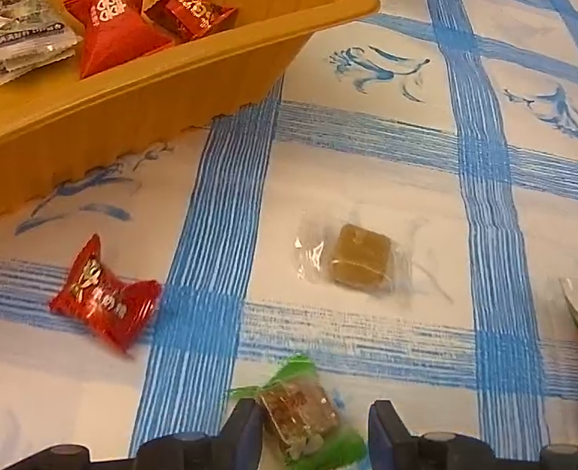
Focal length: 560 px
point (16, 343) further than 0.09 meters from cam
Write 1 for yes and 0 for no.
1

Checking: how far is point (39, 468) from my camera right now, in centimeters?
Around 8.1 centimeters.

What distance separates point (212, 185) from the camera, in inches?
Around 9.1 inches.

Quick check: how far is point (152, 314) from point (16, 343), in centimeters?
Around 5.0 centimeters.

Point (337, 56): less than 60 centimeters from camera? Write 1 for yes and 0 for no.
1

